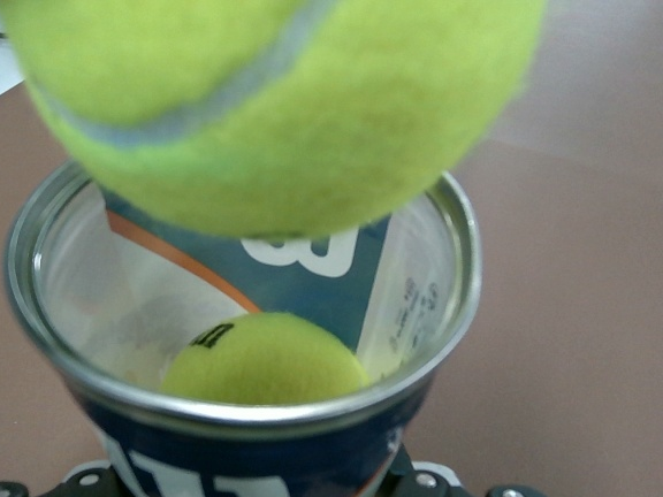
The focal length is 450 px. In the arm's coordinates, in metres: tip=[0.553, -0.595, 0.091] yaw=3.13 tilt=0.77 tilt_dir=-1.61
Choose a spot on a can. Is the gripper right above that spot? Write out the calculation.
Can: at (112, 287)
Going straight down, the gripper lands at: (270, 449)
Error right in the picture ≈ -0.042 m
Error up in the picture ≈ 0.023 m
Picture right, in the arm's axes = (cos(yaw), sin(yaw)) = (cos(3.13), sin(3.13)) = (-1.000, 0.012)
Picture up, in the arm's axes = (-sin(yaw), cos(yaw)) = (-0.012, -1.000)
Move = error right · picture right + error up · picture up = -0.042 · (-1.000, 0.012) + 0.023 · (-0.012, -1.000) = (0.042, -0.024) m
Goal = tip + move = (0.553, -0.595) + (0.042, -0.024) = (0.595, -0.619) m
Length of the move = √(0.042² + (-0.024)²) = 0.048 m
Lined up (within 0.02 m)? 0.048 ≥ 0.02, so no
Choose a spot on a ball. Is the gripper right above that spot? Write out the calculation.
Ball: at (263, 357)
Going straight down, the gripper lands at: (270, 449)
Error right in the picture ≈ -0.001 m
Error up in the picture ≈ 0.015 m
Picture right, in the arm's axes = (cos(yaw), sin(yaw)) = (cos(3.13), sin(3.13)) = (-1.000, 0.012)
Picture up, in the arm's axes = (-sin(yaw), cos(yaw)) = (-0.012, -1.000)
Move = error right · picture right + error up · picture up = -0.001 · (-1.000, 0.012) + 0.015 · (-0.012, -1.000) = (0.001, -0.015) m
Goal = tip + move = (0.553, -0.595) + (0.001, -0.015) = (0.554, -0.610) m
Length of the move = √(0.001² + (-0.015)²) = 0.015 m
Lined up (within 0.02 m)? 0.015 < 0.02, so yes
